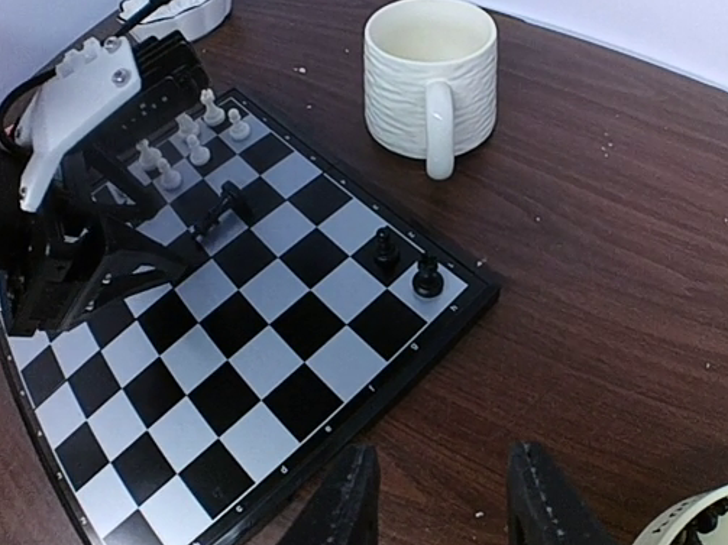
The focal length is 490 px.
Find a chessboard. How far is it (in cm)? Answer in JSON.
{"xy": [183, 411], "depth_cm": 22.5}
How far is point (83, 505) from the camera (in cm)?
18.4
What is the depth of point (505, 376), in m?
0.261
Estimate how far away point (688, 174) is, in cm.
35.6
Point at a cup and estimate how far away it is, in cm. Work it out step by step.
Location: (430, 45)
Opposite edges: (364, 86), (495, 89)
Size in the image = √((495 - 364)² + (89 - 86)²) = 131 px
Real size ≈ 9.1 cm
Distance = focal length · real size / size in the image = 490 · 9.1 / 131 = 34.0 cm
